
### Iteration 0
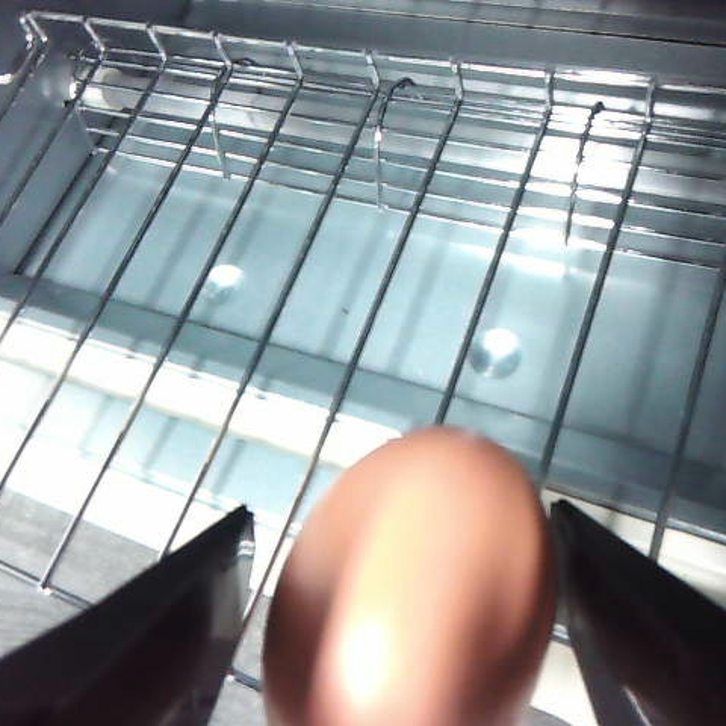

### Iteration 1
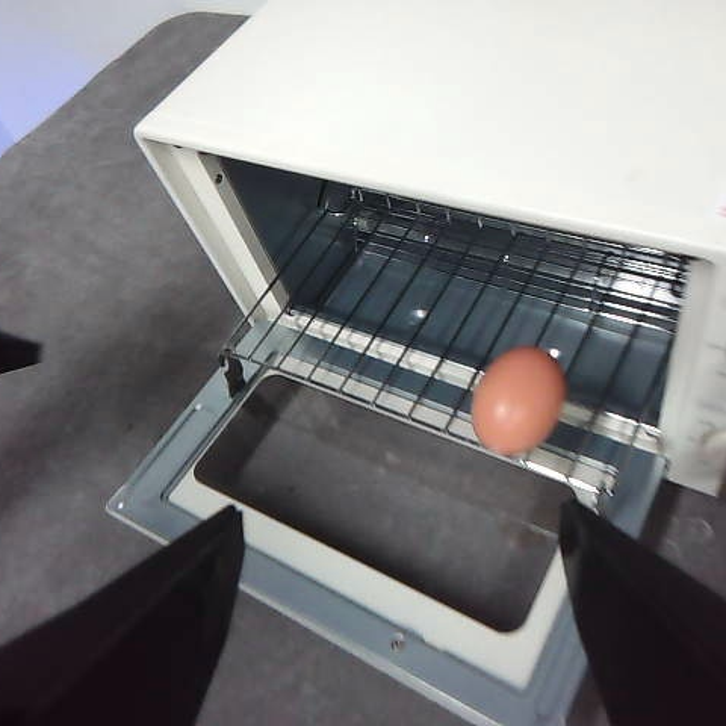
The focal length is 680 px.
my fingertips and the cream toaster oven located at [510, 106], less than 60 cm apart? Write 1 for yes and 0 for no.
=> 1
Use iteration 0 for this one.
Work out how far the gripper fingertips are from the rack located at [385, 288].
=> 11.0 cm
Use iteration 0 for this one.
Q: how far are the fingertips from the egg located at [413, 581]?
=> 2.1 cm
